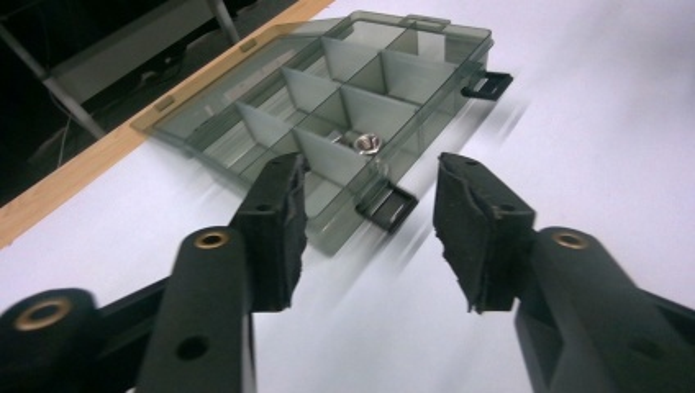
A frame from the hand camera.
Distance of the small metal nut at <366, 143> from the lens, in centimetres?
26.1 centimetres.

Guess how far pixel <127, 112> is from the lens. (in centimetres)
174.6 centimetres.

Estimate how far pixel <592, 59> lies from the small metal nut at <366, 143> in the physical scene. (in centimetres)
19.1 centimetres.

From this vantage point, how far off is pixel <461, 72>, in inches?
9.2 inches.

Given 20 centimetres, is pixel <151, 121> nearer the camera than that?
Nope.

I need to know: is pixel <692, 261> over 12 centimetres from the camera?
Yep.

